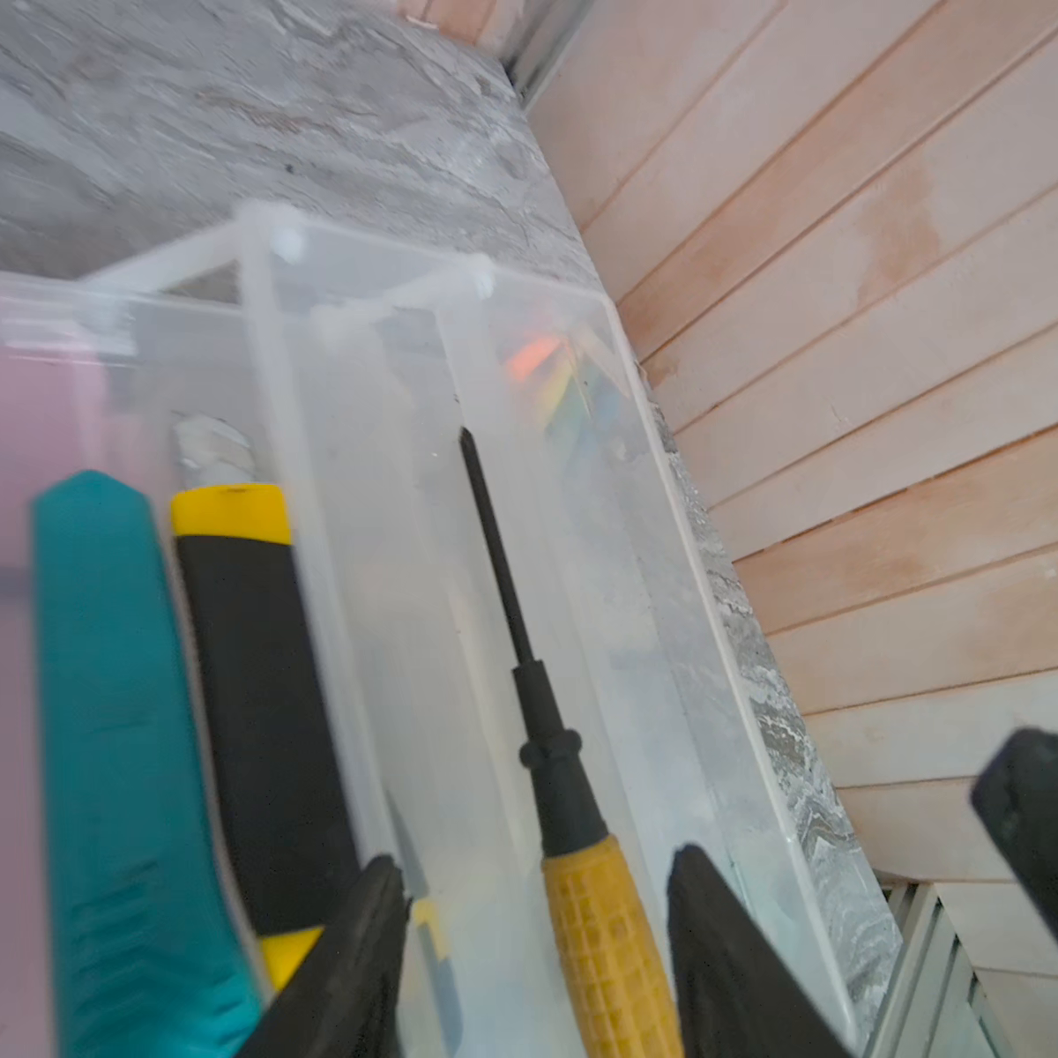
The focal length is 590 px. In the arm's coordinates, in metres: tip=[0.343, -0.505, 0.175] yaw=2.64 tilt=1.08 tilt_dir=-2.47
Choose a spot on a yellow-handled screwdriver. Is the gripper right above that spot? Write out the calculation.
Yellow-handled screwdriver: pixel (607, 953)
Spot straight below the gripper: (264, 889)
Offset right in the image ≈ 0.039 m
Offset up in the image ≈ -0.011 m
Image right, in the arm's axes = (cos(yaw), sin(yaw)) = (cos(2.64), sin(2.64)) = (-0.877, 0.481)
Image up, in the arm's axes = (-sin(yaw), cos(yaw)) = (-0.481, -0.877)
Move = offset right × image right + offset up × image up = 0.039 × (-0.877, 0.481) + (-0.011) × (-0.481, -0.877) = (-0.029, 0.028) m
New position = tip + move = (0.343, -0.505) + (-0.029, 0.028) = (0.314, -0.477) m
Length of the move = √((-0.029)² + 0.028²) = 0.040 m
Lined up (within 0.02 m)? 0.040 ≥ 0.02, so no
